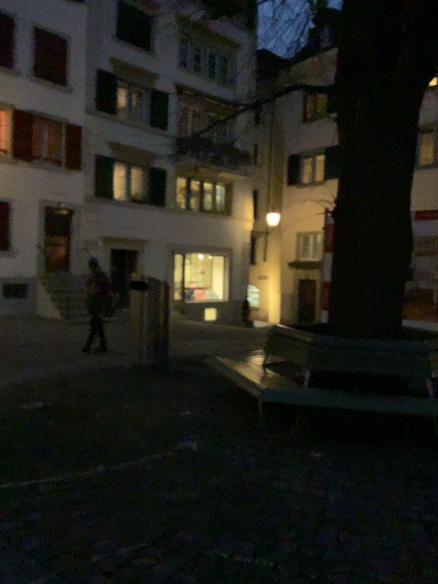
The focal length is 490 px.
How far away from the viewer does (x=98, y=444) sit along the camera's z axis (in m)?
3.29

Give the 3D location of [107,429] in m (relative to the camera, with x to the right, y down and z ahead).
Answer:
(-0.82, 1.06, 3.61)

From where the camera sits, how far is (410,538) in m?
2.26

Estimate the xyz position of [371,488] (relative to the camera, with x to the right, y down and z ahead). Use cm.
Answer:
(86, 113, 274)

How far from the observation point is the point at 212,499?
2559 millimetres

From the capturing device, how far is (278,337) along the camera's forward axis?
14.3 ft

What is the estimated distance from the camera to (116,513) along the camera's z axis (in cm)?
235

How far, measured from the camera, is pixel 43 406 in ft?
13.5

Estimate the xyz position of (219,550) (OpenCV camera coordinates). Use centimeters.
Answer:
(0, 112, 209)

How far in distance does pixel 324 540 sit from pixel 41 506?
1.34 metres

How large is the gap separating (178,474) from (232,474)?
1.05ft

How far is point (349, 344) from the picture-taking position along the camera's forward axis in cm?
379

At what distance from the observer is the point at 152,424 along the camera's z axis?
374 centimetres

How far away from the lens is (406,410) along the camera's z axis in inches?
135
